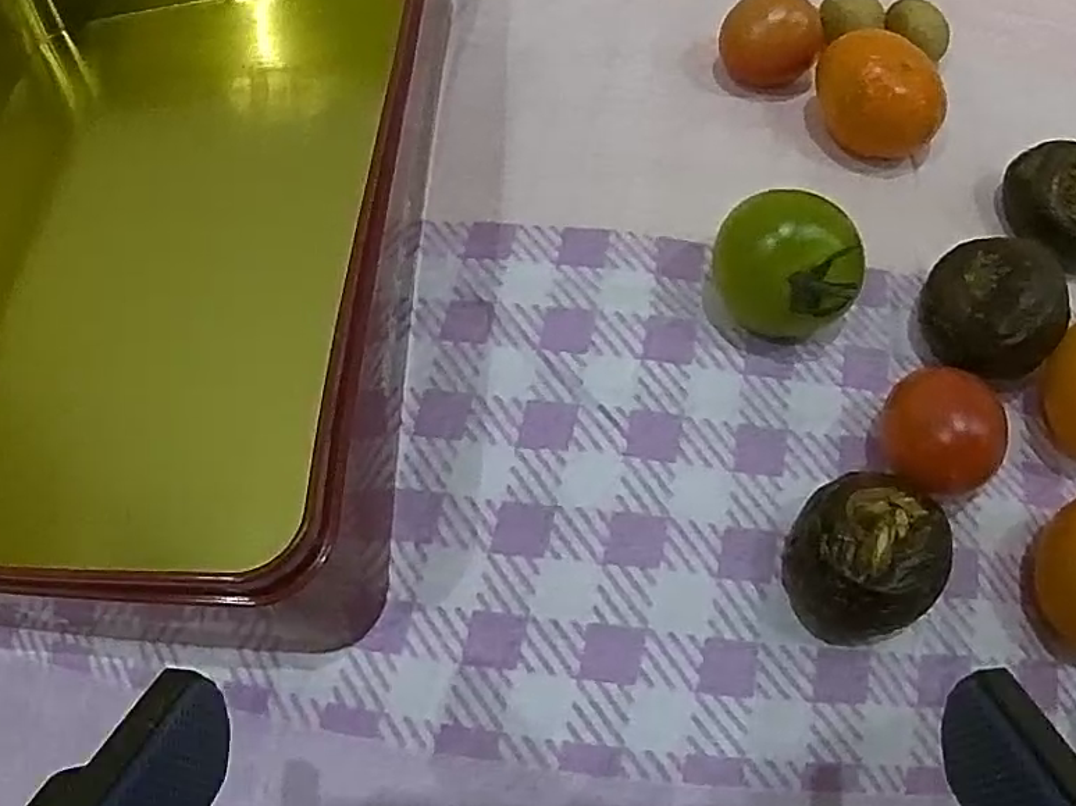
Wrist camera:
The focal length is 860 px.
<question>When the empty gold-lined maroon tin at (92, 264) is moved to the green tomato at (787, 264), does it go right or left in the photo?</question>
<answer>Right.</answer>
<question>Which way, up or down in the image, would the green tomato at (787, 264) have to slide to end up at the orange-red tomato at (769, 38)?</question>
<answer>Up.</answer>
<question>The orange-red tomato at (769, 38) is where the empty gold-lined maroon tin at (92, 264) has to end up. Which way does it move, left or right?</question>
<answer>Right.</answer>
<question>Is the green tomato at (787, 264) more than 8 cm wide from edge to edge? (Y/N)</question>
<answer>N.</answer>
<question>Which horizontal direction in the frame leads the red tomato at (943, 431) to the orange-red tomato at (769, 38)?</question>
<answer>Left.</answer>
